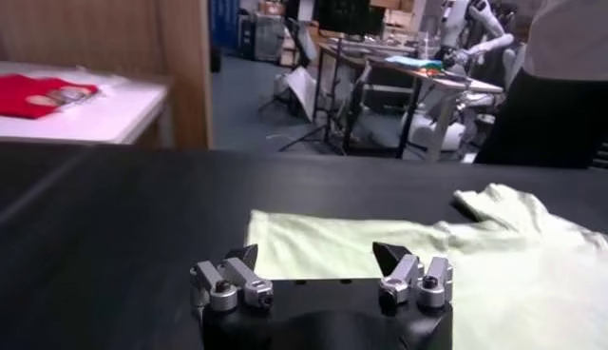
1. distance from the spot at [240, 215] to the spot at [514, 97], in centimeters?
approx 103.1 centimeters
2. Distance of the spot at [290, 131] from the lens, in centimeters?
297.3 centimeters or so.
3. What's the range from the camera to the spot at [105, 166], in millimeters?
Its depth is about 486 millimeters.
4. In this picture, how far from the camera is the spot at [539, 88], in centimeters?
That's 94.3 centimeters.
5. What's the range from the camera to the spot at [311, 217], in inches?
Depth: 16.9 inches.
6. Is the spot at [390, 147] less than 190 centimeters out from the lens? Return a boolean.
False
